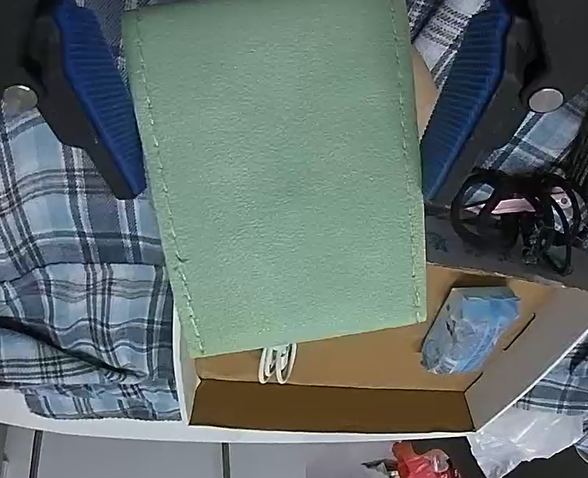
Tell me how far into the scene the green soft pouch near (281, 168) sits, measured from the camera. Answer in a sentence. The camera sees the green soft pouch near (281, 168) at a depth of 11.4 cm.
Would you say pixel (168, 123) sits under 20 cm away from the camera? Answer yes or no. Yes.
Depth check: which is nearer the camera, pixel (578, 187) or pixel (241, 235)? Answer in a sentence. Between pixel (578, 187) and pixel (241, 235), the lens is nearest to pixel (241, 235).
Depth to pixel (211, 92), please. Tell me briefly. The distance between the lens and pixel (211, 92) is 10.7 cm.
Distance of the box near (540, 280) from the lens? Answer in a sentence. The distance between the lens and the box near (540, 280) is 21.5 cm.
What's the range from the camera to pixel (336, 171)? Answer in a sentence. The estimated depth of pixel (336, 171) from the camera is 11.6 cm.
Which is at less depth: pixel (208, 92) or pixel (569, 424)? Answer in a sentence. Of pixel (208, 92) and pixel (569, 424), the shallower in depth is pixel (208, 92).
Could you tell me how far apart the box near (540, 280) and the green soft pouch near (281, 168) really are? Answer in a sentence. The 3D distance between the box near (540, 280) and the green soft pouch near (281, 168) comes to 16.5 cm.
